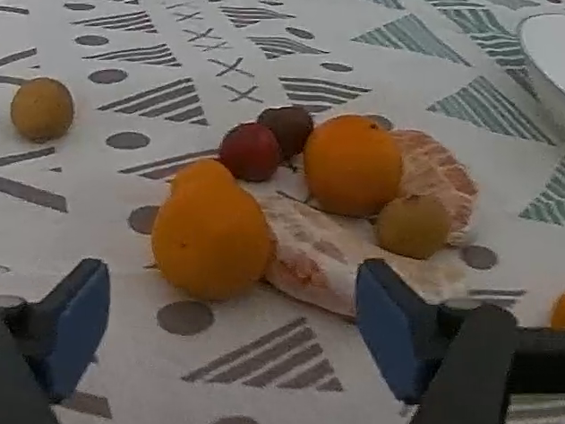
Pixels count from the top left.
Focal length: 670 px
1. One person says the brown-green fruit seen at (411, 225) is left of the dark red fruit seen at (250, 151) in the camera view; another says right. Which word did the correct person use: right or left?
Right
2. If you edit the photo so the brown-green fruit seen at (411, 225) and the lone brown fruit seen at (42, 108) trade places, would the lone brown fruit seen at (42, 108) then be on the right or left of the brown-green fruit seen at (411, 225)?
Right
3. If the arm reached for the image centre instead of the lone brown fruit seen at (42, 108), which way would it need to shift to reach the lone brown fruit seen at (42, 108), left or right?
Left
